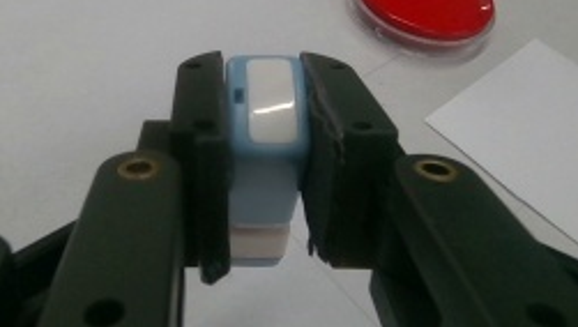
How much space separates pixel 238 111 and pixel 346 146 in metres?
0.026

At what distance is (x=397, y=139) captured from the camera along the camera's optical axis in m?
0.086

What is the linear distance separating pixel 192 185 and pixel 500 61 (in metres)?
0.243

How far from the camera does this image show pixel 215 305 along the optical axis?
175 mm

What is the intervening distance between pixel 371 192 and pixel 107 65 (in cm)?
18.0

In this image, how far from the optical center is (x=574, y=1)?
329 mm

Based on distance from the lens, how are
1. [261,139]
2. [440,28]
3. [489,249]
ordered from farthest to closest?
[440,28], [261,139], [489,249]

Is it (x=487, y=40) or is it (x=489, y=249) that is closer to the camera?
(x=489, y=249)

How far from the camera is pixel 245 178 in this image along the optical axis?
0.334 feet

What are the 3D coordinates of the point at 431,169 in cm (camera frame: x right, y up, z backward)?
(2.3, -0.1, -8.4)

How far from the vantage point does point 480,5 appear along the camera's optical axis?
0.940 feet

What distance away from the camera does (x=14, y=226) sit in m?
0.175

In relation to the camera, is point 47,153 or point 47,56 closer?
point 47,153

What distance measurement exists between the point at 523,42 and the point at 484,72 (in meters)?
0.041

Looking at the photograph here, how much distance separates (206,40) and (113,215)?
0.199m

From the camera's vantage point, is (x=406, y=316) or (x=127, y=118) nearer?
(x=406, y=316)

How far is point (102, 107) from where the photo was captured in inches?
8.42

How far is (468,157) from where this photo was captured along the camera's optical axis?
0.238m

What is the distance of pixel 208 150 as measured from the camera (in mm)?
83

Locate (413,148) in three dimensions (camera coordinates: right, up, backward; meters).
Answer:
(0.055, 0.007, -0.234)

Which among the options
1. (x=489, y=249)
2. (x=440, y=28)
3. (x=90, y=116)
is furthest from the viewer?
(x=440, y=28)

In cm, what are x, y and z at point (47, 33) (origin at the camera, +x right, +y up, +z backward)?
(-12.0, 6.5, -23.3)

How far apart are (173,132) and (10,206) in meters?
0.129
